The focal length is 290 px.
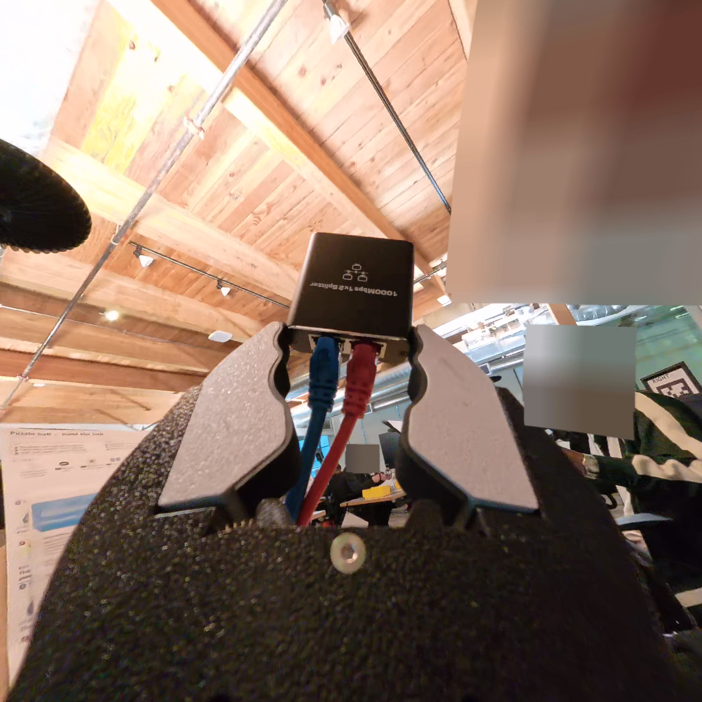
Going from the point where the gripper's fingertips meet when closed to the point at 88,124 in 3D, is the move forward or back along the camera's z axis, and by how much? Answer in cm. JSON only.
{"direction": "forward", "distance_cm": 182.4}

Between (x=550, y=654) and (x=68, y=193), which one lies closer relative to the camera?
(x=550, y=654)

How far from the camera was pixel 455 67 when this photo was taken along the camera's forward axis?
2.05 metres

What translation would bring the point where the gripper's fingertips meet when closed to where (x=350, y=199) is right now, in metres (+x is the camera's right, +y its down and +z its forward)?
(-0.001, -1.258, 2.322)

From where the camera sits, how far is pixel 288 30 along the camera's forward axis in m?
1.73

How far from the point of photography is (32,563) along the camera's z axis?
409mm

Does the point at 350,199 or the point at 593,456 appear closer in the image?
the point at 593,456

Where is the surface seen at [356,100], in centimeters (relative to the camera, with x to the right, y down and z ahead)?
(3.8, -179.6, 211.4)

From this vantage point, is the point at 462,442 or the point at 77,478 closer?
the point at 462,442

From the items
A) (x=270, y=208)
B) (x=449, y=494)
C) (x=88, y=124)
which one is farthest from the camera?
(x=270, y=208)

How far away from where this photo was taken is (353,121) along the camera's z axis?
87.84 inches

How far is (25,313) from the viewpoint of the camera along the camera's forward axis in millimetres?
3425

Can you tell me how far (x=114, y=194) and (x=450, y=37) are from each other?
2554 mm

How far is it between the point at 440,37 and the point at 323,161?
103.4 cm

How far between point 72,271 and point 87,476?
11.033 ft

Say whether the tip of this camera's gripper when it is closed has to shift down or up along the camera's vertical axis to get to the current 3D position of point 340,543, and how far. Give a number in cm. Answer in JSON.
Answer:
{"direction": "down", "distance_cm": 4.4}

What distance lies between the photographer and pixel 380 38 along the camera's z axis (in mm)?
1838

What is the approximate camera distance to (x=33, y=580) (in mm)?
397

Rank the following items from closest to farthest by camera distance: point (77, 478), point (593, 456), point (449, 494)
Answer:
point (449, 494) → point (77, 478) → point (593, 456)

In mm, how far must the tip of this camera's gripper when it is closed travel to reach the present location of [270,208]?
3073

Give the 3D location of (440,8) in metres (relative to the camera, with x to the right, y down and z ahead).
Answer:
(0.538, -2.055, 1.766)

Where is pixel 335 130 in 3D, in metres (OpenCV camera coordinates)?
(-0.117, -1.696, 2.264)

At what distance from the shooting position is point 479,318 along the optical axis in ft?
13.04

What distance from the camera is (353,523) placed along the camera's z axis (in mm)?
3384

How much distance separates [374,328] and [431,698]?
9.9cm

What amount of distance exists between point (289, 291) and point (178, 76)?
6.323 ft
